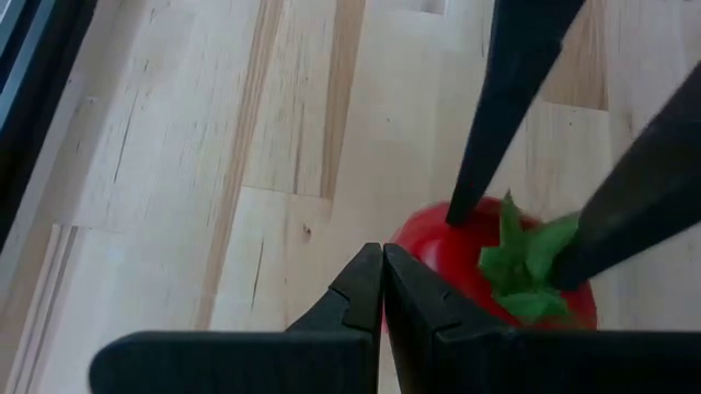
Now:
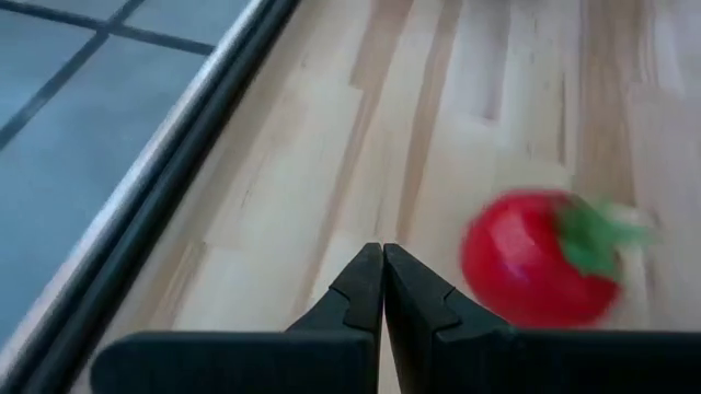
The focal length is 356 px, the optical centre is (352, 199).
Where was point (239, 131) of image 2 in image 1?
[96, 63]
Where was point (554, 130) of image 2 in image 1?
hidden
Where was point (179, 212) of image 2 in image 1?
[30, 189]
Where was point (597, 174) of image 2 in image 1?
[565, 72]
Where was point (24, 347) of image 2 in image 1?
out of view
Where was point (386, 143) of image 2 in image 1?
[299, 58]
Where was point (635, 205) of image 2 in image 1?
[607, 109]
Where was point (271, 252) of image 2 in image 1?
[164, 225]
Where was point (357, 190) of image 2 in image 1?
[267, 129]
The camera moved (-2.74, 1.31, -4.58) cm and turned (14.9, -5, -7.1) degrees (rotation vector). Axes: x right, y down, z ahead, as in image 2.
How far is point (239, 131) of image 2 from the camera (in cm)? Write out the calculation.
Match in image 1: (96, 63)
Lens distortion: small
Corrected for the turn = (96, 63) rotated by (-14.9, 5, 7.1) degrees = (166, 141)
Shift in x = 166 - 239 = -73 px
Pixels from centre = 166 - 352 = -186 px
Depth = (focal length * move right - pixels from centre * move ahead) / shift = (356 * (-2.74) - (-186) * (-4.58)) / (-73) = (-975.44 - 851.88) / (-73) = -1827.32 / (-73) = 25.0 cm
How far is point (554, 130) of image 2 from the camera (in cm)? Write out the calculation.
Match in image 1: hidden, so can't triangulate
Depth by eye: about 24.9 cm
